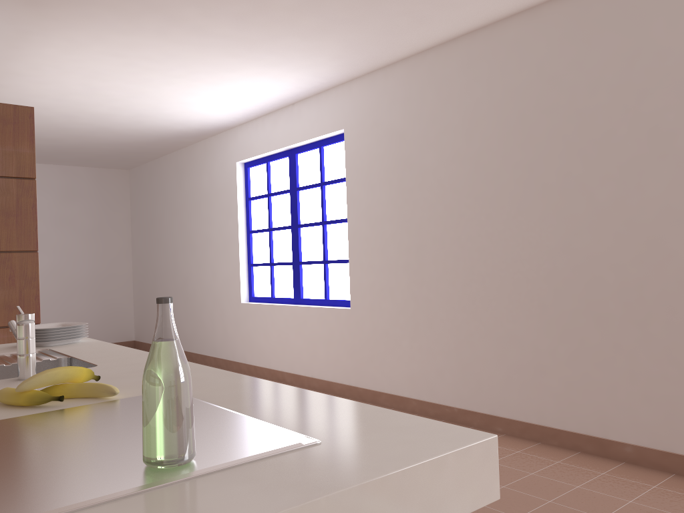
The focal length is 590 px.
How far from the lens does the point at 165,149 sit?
277 inches

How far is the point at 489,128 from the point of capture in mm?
3645

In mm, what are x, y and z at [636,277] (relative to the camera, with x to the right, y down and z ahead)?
(1481, 106, 2981)

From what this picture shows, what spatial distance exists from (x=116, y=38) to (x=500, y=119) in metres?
2.39

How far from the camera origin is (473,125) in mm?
3735

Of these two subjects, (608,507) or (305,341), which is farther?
(305,341)

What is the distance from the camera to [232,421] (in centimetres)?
104

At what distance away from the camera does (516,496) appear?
2651mm

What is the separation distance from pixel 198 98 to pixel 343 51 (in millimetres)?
1549

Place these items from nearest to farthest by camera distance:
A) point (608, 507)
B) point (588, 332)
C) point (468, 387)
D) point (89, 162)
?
point (608, 507) → point (588, 332) → point (468, 387) → point (89, 162)

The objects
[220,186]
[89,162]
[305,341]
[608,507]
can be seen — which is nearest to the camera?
[608,507]

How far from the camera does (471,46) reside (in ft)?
12.3

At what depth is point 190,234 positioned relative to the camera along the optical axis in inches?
271

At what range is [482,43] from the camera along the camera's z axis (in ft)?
12.0

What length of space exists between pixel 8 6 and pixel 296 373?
3478 mm

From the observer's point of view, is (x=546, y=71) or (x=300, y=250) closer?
(x=546, y=71)

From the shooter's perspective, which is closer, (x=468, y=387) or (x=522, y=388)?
(x=522, y=388)

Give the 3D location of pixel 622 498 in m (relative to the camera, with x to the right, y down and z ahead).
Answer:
(1.22, 1.06, 2.59)

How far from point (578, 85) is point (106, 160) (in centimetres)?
613

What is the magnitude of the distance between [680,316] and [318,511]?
269 centimetres

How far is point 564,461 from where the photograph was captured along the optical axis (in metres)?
3.07

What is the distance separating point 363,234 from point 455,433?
3652mm

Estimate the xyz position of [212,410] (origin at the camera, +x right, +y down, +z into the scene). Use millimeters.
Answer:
(-245, 291, 1119)
